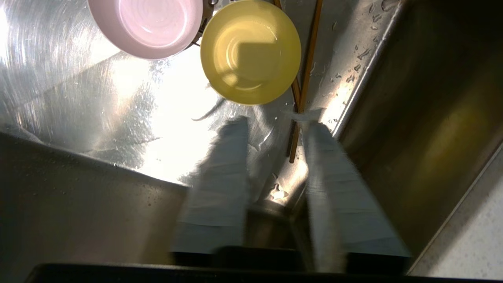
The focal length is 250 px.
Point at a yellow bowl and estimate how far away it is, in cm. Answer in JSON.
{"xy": [250, 41], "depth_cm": 32.7}
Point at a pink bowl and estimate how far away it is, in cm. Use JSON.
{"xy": [151, 26], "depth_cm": 30.7}
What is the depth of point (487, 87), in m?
0.21
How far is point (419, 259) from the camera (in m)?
0.22
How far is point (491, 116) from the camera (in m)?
0.20
